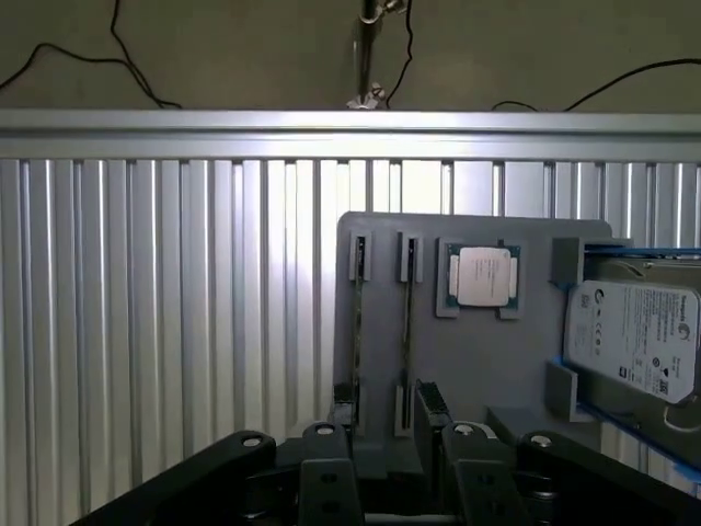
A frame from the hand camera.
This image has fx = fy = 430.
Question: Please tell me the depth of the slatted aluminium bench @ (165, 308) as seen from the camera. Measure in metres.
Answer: around 0.327 metres

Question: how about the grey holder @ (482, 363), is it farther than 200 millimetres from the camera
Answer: yep

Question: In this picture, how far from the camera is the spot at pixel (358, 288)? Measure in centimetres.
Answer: around 31.2 centimetres

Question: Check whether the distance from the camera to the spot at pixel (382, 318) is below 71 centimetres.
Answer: yep

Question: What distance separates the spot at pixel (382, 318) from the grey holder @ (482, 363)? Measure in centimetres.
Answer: around 8.3 centimetres

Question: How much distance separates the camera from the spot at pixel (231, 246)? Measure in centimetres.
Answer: around 32.8 centimetres

